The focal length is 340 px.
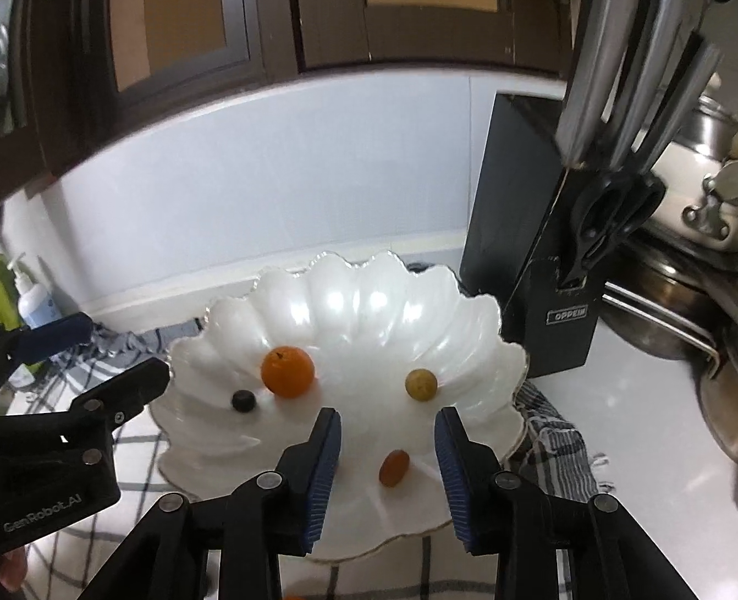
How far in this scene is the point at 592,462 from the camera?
20.0 centimetres

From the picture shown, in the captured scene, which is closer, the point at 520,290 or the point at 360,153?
the point at 520,290

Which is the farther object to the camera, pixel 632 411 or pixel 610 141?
pixel 632 411

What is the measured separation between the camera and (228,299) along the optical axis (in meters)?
0.313

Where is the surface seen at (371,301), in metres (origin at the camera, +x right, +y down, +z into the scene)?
(0.002, 0.001, 0.340)

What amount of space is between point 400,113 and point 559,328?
25.8 cm

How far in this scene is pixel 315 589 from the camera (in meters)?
0.158

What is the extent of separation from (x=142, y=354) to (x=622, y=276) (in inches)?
22.21

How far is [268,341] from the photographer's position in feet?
1.082

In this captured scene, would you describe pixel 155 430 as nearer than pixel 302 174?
Yes

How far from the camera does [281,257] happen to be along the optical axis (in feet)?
1.297

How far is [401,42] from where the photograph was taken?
0.314 meters

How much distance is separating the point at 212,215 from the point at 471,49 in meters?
0.369

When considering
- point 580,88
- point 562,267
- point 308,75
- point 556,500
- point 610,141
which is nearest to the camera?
point 556,500

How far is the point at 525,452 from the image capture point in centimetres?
22.1

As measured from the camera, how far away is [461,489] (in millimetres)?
73

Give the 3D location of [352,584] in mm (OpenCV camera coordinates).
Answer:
(-14, 180, 160)

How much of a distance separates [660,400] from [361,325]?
318 mm

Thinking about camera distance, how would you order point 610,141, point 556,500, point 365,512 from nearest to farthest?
point 556,500 < point 610,141 < point 365,512

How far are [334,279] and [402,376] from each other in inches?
4.87

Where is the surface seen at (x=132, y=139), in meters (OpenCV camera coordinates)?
(-0.267, -0.185, 0.282)

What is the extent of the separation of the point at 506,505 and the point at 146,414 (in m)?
0.357

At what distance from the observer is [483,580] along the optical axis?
151 mm
